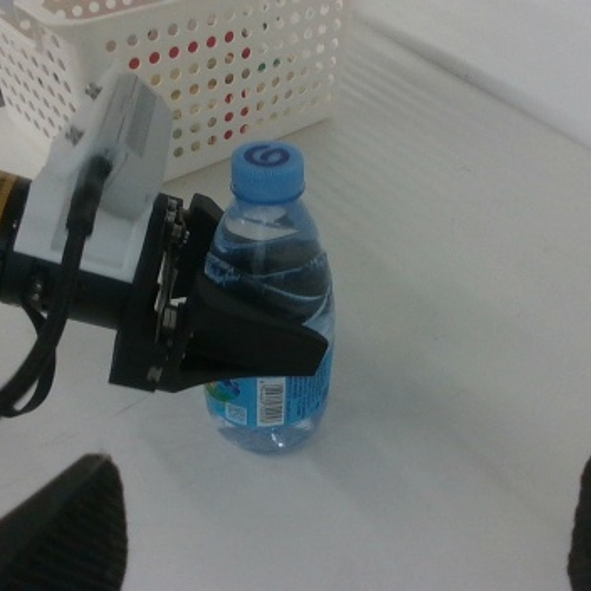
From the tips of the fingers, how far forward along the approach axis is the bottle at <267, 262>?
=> 7.9 in
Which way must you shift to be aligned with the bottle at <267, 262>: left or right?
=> left
